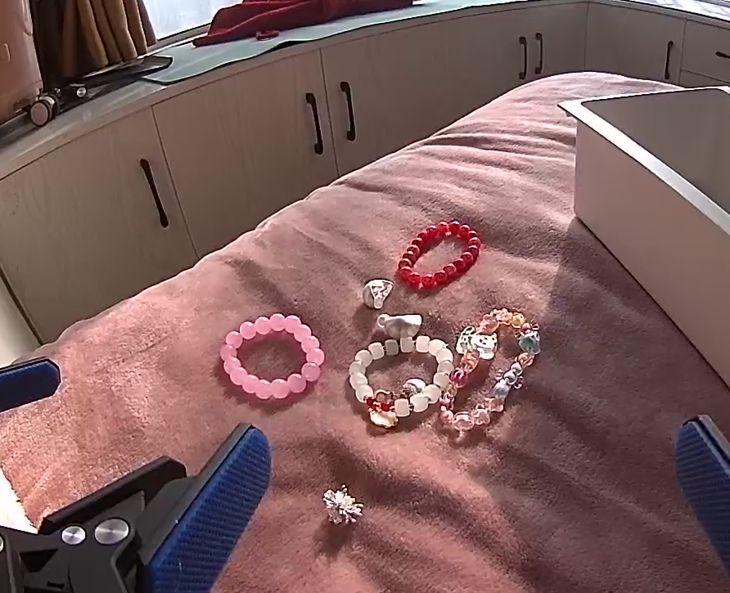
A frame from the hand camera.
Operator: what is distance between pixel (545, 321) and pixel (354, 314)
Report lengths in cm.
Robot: 13 cm.
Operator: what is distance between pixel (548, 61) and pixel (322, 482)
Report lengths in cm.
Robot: 148 cm.
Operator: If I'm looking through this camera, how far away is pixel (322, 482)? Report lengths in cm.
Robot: 26 cm.
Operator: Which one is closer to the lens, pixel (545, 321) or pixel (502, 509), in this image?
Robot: Pixel (502, 509).
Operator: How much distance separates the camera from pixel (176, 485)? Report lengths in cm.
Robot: 9 cm.
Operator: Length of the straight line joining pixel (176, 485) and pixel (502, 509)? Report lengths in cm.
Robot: 18 cm.
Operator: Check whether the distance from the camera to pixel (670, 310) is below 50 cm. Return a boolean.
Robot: True
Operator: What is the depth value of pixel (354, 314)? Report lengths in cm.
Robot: 36 cm.
